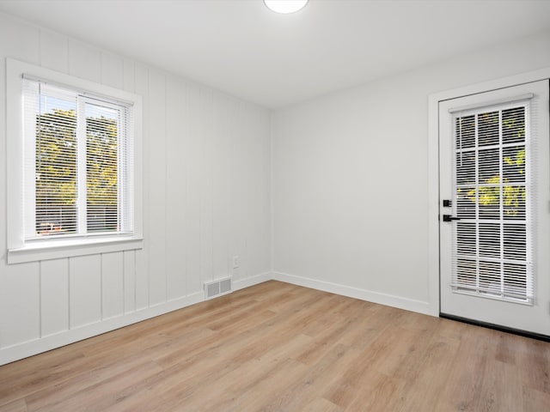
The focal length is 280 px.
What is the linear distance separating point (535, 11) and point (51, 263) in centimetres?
430

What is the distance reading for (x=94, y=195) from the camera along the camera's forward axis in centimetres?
261

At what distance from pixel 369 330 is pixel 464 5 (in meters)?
2.75

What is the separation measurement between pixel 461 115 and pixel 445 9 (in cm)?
106

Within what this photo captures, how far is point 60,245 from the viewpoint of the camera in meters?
2.33

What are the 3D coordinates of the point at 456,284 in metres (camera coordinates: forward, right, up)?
(2.79, 1.81, -0.78)

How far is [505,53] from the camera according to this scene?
101 inches

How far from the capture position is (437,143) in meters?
2.90

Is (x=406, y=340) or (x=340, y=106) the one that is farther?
(x=340, y=106)

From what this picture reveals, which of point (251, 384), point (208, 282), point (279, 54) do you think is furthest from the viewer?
point (208, 282)

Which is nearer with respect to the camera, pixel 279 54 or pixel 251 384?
pixel 251 384

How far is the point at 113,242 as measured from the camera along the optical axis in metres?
2.65

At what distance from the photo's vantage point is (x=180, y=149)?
10.6 ft

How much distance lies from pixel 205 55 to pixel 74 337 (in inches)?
112

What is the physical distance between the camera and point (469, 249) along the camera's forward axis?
2729 millimetres

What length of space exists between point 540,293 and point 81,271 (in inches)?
157

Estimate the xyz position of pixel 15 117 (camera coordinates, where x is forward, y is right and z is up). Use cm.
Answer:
(214, -198, 68)

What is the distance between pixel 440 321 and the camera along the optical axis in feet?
9.11

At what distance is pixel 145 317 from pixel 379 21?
11.4 feet

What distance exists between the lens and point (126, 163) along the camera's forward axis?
285 centimetres

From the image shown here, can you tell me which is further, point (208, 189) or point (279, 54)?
point (208, 189)

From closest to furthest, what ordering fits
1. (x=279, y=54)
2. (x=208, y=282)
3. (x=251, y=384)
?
1. (x=251, y=384)
2. (x=279, y=54)
3. (x=208, y=282)

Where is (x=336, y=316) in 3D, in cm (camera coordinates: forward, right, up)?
(295, 65, -116)
